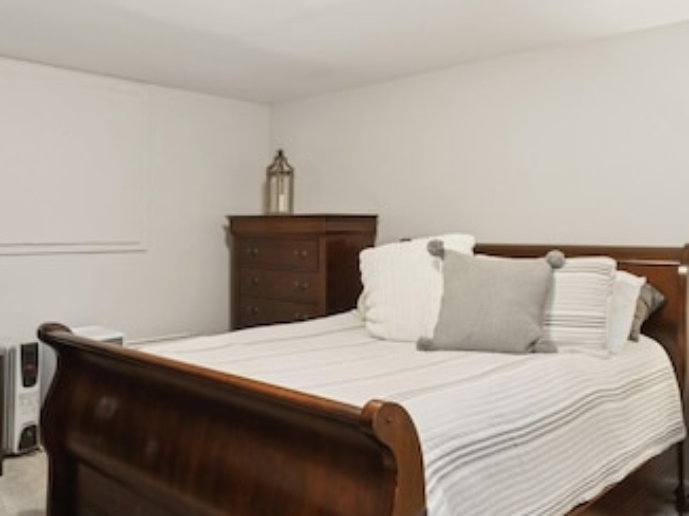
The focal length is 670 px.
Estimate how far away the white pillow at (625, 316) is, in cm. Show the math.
Edges: (631, 273), (609, 351)
Real span ≈ 35.0 cm
Apparent span = √((631 - 609)² + (351 - 273)²) = 81 px
Distance from the camera = focal length × real span / apparent span = 670 × 35.0 / 81 = 289.5 cm
